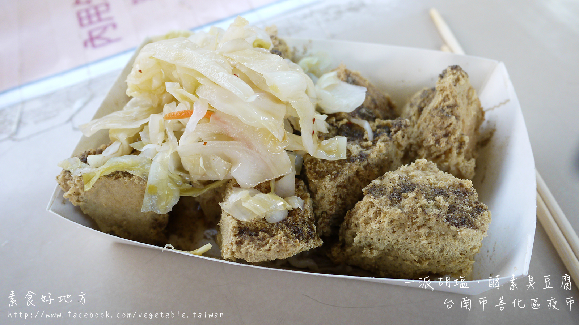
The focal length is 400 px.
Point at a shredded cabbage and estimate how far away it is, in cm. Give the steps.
Pixel: (222, 121)
Endpoints: (59, 165), (363, 100)
Size in pixels = √((363 − 59)² + (165 − 100)²) = 311 px
True size ≈ 9.9 cm
Distance from the camera = focal length × true size / size in pixels = 400 × 9.9 / 311 = 12.7 cm
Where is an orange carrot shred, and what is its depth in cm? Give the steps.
Pixel: (183, 114)
Endpoints: (163, 116), (212, 112)
Size in pixels = √((212 − 163)² + (116 − 112)²) = 49 px
True size ≈ 1.6 cm
Distance from the camera = focal length × true size / size in pixels = 400 × 1.6 / 49 = 13.1 cm
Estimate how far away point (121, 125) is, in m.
0.137
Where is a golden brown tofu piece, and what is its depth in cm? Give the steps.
Pixel: (414, 225)
Endpoints: (332, 248), (489, 211)
Size in pixels = √((489 − 332)² + (248 − 211)²) = 161 px
True size ≈ 4.9 cm
Distance from the camera = focal length × true size / size in pixels = 400 × 4.9 / 161 = 12.2 cm
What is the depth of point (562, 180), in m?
0.176
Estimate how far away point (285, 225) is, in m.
0.118
